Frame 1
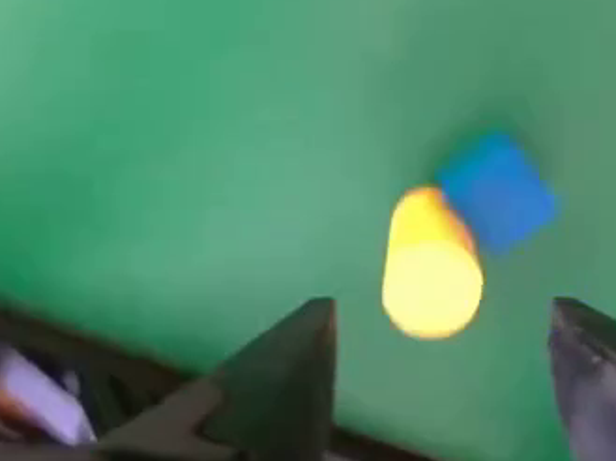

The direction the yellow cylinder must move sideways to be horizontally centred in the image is left.
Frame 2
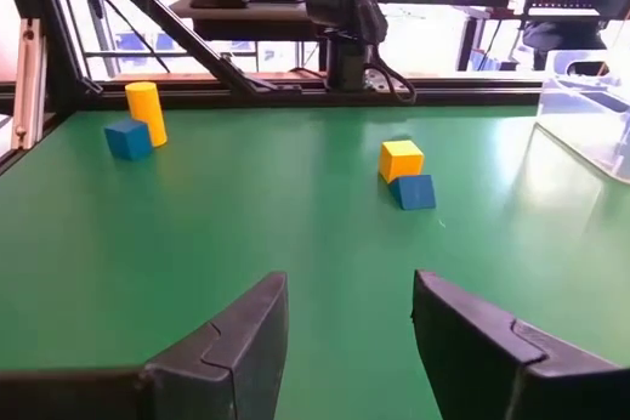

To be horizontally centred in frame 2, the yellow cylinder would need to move right.
